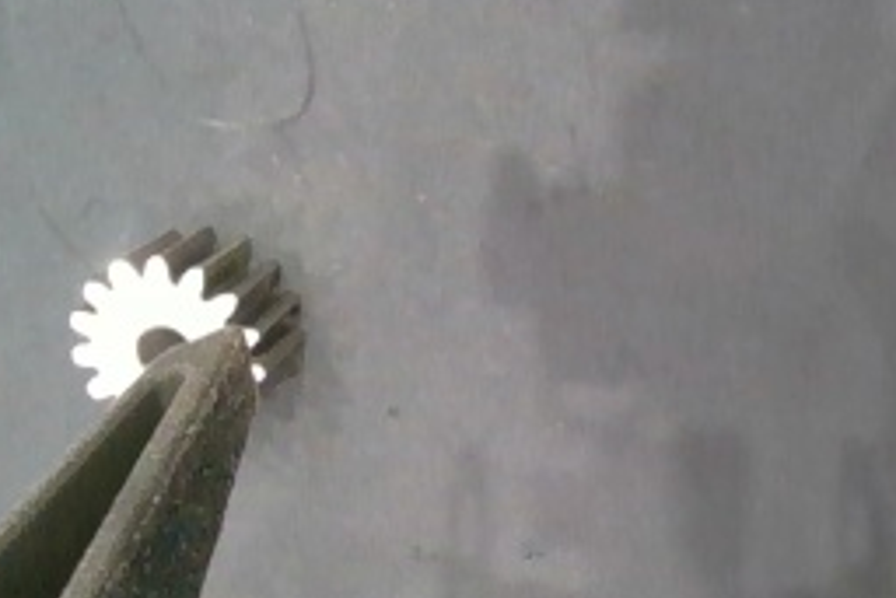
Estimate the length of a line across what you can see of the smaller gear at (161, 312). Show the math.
Physical size ≈ 5.6 cm
Edges: (72, 318), (299, 303)
Apparent size = √((299 − 72)² + (318 − 303)²) = 227 px
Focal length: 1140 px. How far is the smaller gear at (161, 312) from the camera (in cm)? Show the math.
Depth = focal length × physical size / apparent size = 1140 × 5.6 / 227 = 28.1 cm
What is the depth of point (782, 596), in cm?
32.4
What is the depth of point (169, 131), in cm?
29.1
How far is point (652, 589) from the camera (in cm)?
32.9
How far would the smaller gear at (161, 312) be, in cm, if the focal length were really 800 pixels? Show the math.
Depth = focal length × physical size / apparent size = 800 × 5.6 / 227 = 19.7 cm
